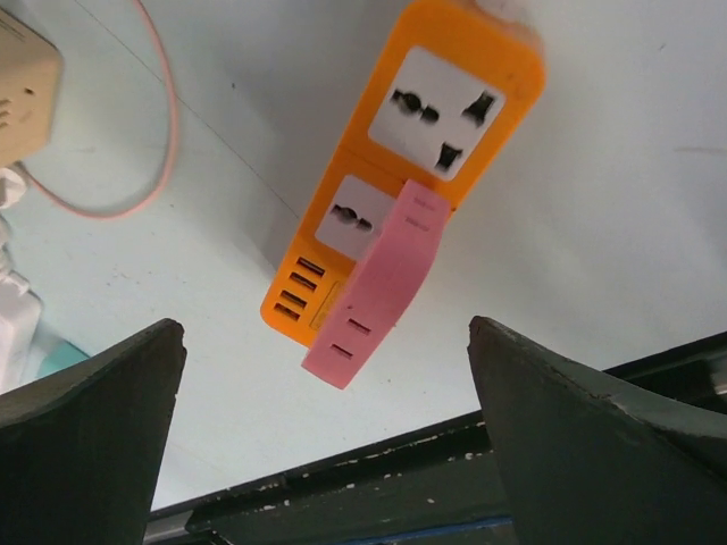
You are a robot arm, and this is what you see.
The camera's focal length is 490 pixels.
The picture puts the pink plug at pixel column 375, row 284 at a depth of 13.5 centimeters.
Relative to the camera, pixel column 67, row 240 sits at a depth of 29.0 centimeters.
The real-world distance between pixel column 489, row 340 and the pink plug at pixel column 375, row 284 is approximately 3.4 centimeters.
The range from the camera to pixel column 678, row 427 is 7.3 centimeters.
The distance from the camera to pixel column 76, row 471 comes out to 8.2 centimeters.
